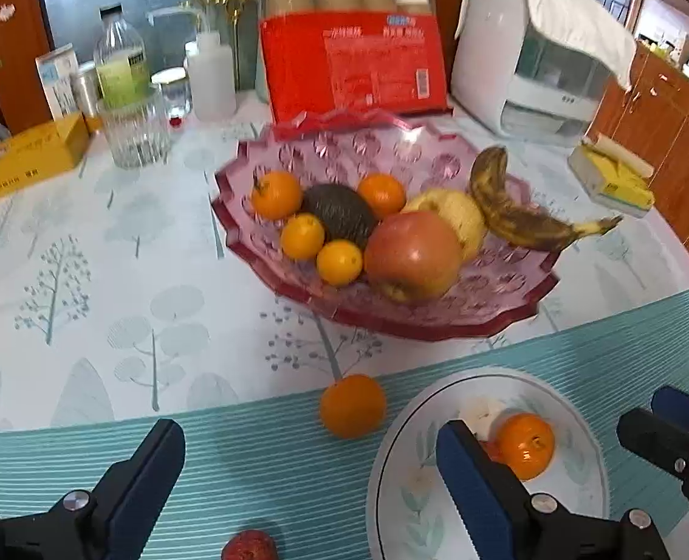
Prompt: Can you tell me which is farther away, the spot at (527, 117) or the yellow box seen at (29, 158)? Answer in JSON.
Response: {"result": "spot at (527, 117)"}

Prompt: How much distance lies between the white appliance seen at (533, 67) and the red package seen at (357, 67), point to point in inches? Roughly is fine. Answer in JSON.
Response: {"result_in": 10}

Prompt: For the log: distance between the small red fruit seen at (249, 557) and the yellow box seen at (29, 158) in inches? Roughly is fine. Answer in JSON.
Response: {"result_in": 20}

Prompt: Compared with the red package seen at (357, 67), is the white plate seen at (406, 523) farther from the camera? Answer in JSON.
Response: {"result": false}

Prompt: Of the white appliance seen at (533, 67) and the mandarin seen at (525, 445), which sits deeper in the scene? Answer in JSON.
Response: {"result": "white appliance"}

